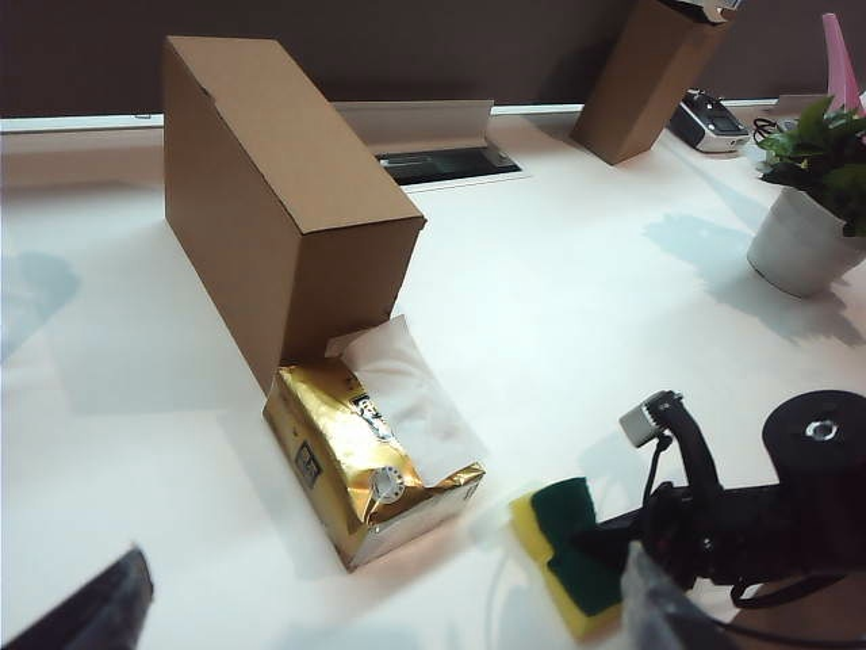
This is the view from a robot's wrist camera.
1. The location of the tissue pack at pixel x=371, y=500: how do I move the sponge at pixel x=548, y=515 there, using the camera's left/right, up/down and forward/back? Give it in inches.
left: 4.9 inches, up: 1.4 inches and back: 3.4 inches
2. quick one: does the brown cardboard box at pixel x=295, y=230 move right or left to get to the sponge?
right
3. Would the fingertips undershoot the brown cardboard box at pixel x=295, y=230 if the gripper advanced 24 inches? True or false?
false
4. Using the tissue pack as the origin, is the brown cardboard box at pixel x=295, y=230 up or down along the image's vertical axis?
up
